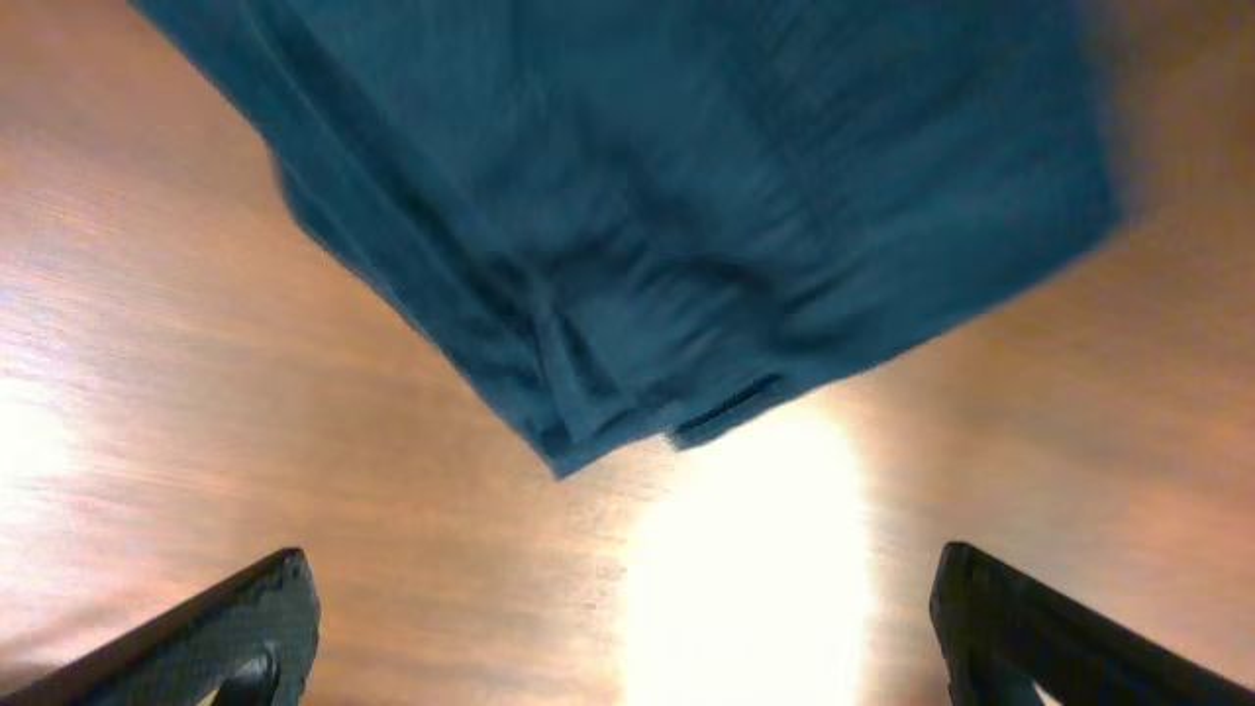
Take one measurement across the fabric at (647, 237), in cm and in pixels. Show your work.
Real size ≈ 30.4 cm
Edge pixels: (312, 237), (1101, 237)
Size in pixels = 1101 - 312 = 789 px
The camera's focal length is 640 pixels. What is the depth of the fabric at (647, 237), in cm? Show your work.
Depth = focal length * real size / size in pixels = 640 * 30.4 / 789 = 24.7 cm
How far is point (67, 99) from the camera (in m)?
0.214
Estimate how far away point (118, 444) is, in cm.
25.3
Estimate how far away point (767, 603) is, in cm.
33.1
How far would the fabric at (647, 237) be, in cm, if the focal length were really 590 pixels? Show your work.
Depth = focal length * real size / size in pixels = 590 * 30.4 / 789 = 22.7 cm
